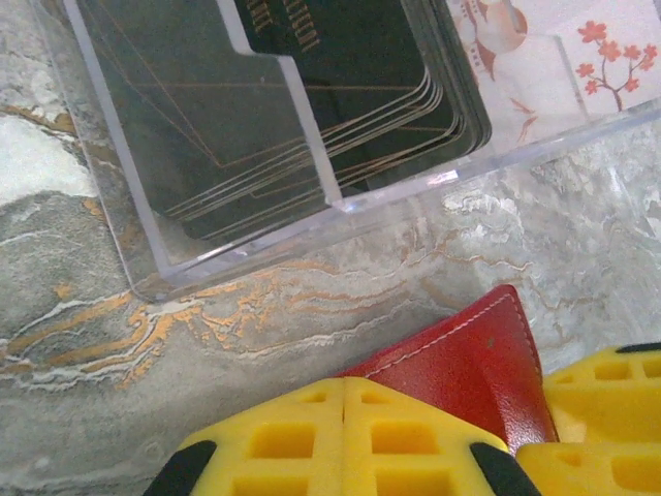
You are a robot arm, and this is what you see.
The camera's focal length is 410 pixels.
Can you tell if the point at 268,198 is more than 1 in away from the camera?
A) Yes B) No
A) Yes
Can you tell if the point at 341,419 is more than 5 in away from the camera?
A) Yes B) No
B) No
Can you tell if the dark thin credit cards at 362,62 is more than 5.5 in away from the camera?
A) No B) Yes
A) No
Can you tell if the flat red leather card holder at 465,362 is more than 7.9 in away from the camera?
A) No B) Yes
A) No
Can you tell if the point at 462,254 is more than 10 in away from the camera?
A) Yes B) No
B) No
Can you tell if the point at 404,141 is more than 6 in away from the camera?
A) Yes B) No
B) No
